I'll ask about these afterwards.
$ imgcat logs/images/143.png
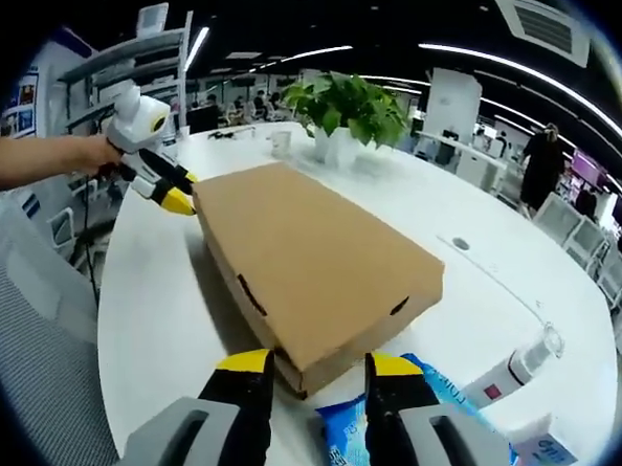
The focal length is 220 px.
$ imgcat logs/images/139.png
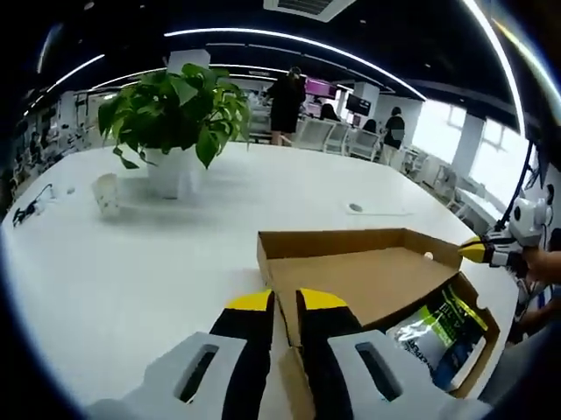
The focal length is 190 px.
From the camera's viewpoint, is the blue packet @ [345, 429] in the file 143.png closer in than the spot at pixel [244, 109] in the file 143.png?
yes
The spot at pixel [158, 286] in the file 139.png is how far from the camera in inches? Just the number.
7.7
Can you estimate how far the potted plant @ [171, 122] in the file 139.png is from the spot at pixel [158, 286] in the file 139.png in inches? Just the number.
10.5
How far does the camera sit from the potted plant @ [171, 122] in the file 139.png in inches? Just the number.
10.0
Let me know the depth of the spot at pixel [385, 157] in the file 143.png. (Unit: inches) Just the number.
33.8
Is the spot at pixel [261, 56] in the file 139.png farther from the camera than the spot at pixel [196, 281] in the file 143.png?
yes
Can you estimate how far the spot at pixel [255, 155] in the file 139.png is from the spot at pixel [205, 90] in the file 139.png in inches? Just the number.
19.1
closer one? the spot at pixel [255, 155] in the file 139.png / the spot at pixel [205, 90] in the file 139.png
spot at pixel [205, 90] in the file 139.png
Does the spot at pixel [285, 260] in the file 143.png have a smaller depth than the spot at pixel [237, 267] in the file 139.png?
yes
